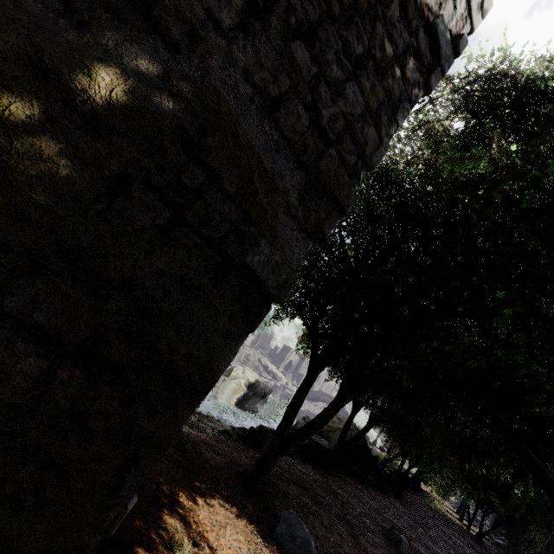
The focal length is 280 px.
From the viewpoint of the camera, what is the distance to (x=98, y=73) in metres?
1.73

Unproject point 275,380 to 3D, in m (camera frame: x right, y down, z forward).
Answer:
(-0.26, 20.96, 56.12)

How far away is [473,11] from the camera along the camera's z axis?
4250mm

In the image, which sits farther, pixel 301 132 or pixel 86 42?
pixel 301 132

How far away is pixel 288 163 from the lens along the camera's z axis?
271 centimetres

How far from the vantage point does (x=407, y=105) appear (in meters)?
3.72

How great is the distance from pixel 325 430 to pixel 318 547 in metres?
18.8

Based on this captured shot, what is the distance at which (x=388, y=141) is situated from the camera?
3559mm

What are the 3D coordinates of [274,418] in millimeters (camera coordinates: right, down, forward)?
(-242, 15815, 30953)

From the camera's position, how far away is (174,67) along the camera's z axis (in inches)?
77.7

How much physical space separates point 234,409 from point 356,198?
25.2 meters

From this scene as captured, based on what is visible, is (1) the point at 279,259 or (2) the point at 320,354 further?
(2) the point at 320,354

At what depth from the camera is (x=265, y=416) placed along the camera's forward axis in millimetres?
29531

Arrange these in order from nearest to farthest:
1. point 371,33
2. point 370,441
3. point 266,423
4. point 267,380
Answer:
point 371,33 < point 266,423 < point 267,380 < point 370,441

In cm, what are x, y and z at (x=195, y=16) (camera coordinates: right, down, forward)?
(-59, -189, 200)

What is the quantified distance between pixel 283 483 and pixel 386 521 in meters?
7.26

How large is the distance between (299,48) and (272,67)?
391 mm

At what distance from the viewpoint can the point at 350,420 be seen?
15938 millimetres

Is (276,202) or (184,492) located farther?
(184,492)

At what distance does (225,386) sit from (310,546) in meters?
20.9

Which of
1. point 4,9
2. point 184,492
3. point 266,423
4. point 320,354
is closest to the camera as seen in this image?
point 4,9

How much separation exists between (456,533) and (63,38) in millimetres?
32228

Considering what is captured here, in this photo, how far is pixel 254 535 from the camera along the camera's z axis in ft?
19.0
